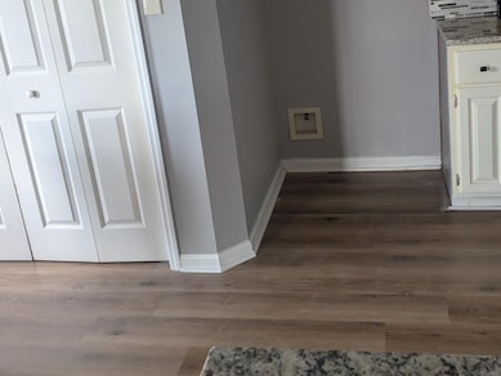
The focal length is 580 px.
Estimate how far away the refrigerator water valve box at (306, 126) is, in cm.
355.7
